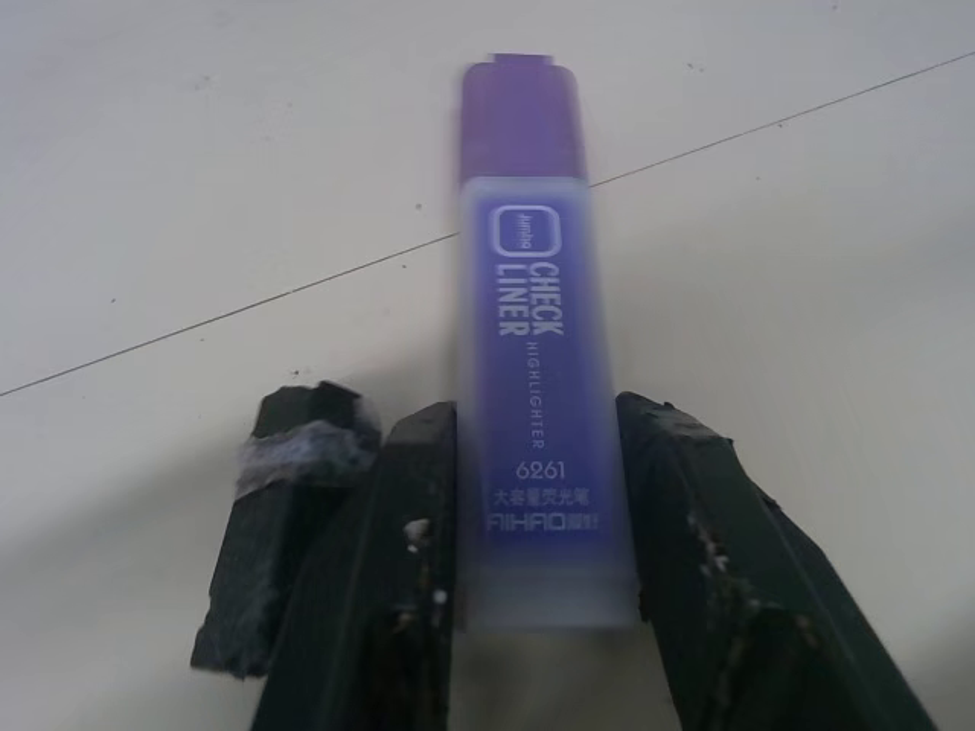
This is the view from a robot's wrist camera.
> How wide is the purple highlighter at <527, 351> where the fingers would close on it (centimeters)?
2.2
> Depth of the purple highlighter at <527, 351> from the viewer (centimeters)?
9.2
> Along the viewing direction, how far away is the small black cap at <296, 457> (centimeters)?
8.2
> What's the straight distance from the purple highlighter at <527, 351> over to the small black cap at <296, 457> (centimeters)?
3.7
